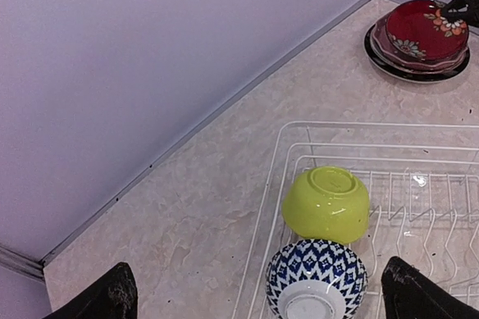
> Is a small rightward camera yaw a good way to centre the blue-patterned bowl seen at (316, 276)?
yes
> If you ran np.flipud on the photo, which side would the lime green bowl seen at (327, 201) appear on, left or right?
right
